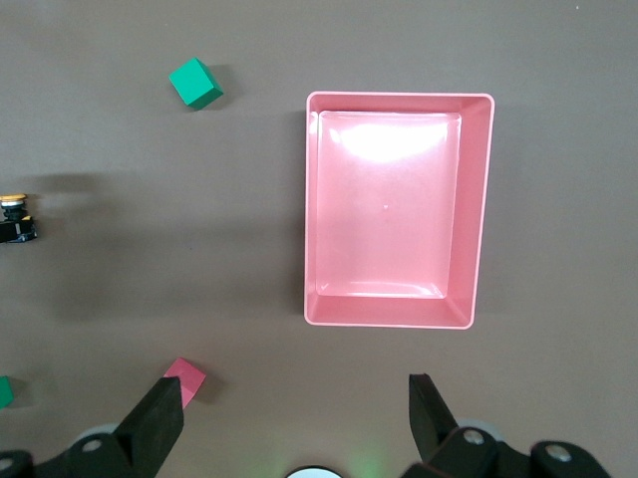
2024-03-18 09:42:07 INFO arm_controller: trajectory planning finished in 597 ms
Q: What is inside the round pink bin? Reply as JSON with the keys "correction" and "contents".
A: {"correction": "The pink bin is rectangular, not round.", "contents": "nothing, it looks empty"}
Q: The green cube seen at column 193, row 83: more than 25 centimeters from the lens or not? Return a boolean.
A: true
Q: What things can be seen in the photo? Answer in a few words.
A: A bin, small blocks, black gripper parts, a grey surface
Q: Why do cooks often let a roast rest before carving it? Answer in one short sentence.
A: Resting helps the meat keep more of its juices when it is cut.
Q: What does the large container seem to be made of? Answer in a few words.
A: Shiny plastic
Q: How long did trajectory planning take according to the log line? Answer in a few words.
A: 597 ms
